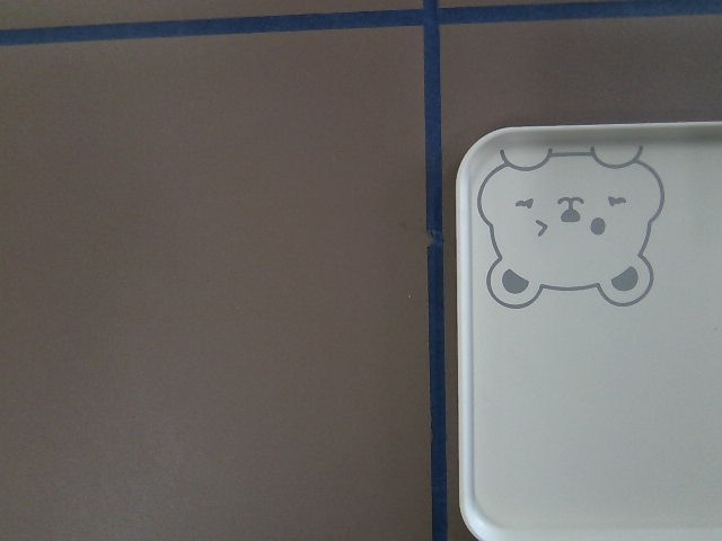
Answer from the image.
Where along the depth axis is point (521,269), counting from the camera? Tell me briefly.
Somewhere near 0.328 metres.
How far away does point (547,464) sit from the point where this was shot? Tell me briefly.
I'd estimate 0.335 metres.
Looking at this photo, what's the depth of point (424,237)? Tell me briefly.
About 0.332 metres from the camera.
